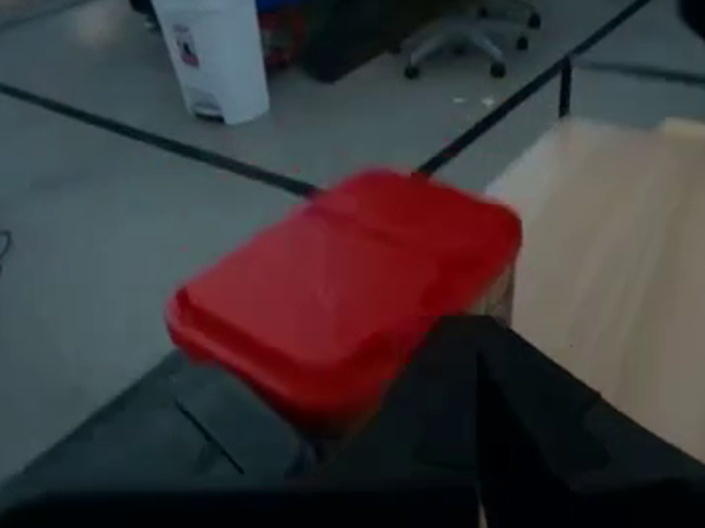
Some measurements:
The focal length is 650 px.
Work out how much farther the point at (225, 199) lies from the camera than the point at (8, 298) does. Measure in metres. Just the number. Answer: 0.31
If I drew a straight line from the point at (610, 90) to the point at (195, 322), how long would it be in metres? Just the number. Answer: 2.74
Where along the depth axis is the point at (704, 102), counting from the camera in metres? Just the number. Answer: 2.35
